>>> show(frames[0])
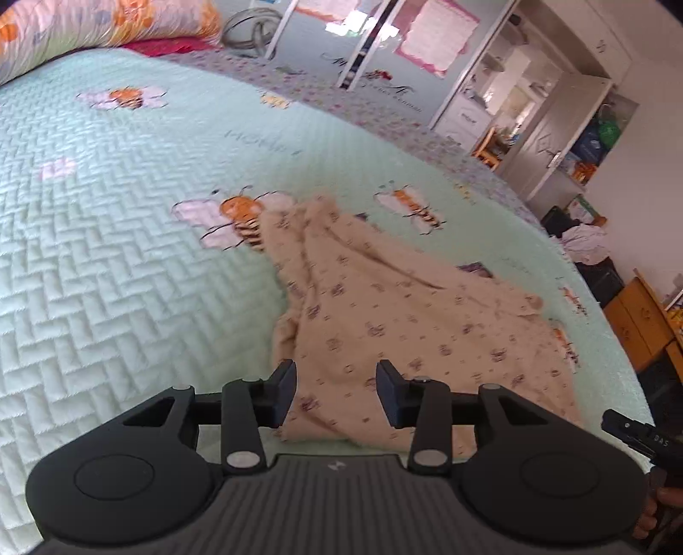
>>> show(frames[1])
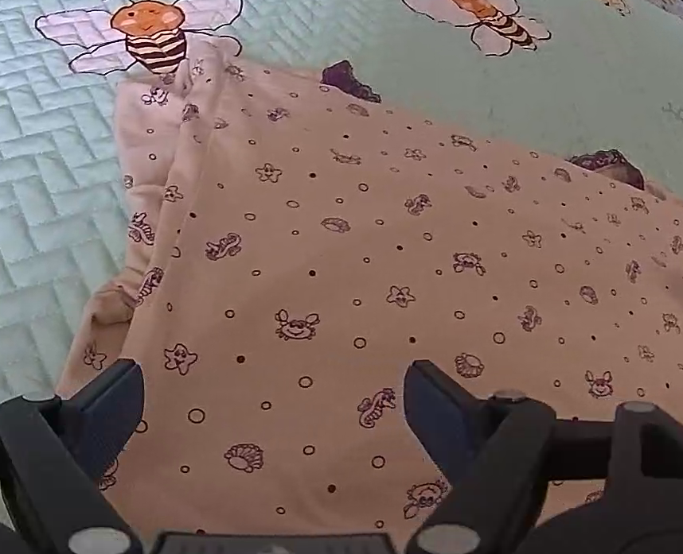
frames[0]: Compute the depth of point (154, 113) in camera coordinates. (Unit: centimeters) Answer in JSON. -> {"answer_cm": 39.9}
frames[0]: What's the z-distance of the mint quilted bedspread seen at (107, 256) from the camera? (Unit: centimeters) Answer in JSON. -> {"answer_cm": 20.8}
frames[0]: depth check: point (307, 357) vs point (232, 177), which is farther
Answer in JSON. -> {"answer": "point (232, 177)"}
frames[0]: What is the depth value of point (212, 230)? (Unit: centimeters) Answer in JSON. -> {"answer_cm": 28.5}
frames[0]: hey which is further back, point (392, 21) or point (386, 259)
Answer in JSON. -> {"answer": "point (392, 21)"}
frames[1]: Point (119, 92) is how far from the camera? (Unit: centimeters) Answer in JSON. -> {"answer_cm": 30.2}
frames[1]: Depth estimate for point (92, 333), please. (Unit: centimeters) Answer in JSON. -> {"answer_cm": 20.2}
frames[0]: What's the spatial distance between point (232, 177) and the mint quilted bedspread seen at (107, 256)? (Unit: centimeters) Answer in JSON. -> {"answer_cm": 20.1}
